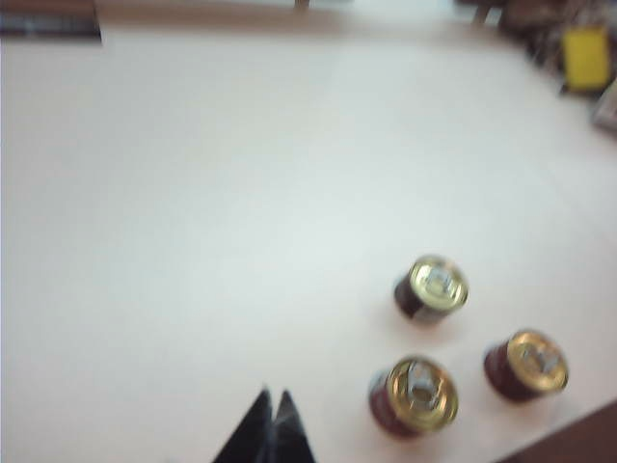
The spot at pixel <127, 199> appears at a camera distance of 0.387 meters.
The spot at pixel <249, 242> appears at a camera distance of 0.394 meters.
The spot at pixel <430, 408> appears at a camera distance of 0.304 meters.
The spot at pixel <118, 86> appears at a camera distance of 0.476 meters.
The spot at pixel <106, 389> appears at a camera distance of 0.290 meters.
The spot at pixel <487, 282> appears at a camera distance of 0.443 meters.
